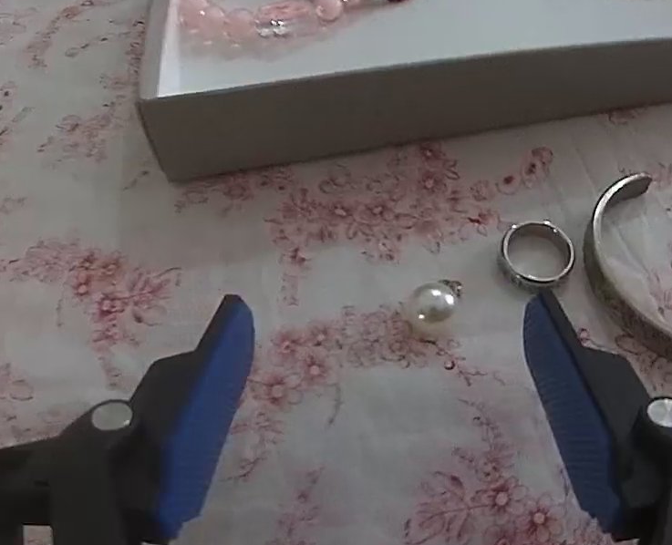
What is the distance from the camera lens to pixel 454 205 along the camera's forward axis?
0.543 ft

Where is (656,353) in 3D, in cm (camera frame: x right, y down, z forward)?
(8.5, 2.5, 13.4)

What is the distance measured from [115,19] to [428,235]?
189 mm

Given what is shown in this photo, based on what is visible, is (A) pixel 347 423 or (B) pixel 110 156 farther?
(B) pixel 110 156

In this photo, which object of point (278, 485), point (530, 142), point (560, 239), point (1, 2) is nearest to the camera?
point (278, 485)

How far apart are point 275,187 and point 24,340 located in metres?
0.093

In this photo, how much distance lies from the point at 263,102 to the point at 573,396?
0.113m

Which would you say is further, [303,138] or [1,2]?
[1,2]

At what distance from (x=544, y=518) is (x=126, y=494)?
93 mm

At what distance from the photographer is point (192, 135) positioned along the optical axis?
0.523 ft

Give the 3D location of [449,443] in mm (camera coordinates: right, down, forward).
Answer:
(26, 42, 129)

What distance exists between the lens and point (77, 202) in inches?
6.94

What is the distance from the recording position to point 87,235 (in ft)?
0.552

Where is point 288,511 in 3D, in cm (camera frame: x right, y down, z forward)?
(-1.2, 5.6, 12.3)

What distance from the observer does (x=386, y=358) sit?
0.465ft

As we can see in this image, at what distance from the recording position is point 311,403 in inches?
5.38

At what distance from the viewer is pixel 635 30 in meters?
0.208

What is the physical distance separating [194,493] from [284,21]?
0.184 m

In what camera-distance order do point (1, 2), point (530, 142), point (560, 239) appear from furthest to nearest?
point (1, 2), point (530, 142), point (560, 239)

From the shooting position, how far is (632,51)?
6.04 inches

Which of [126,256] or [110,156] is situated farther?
[110,156]

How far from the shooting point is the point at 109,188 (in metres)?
0.179

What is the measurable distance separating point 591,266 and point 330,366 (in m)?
0.077
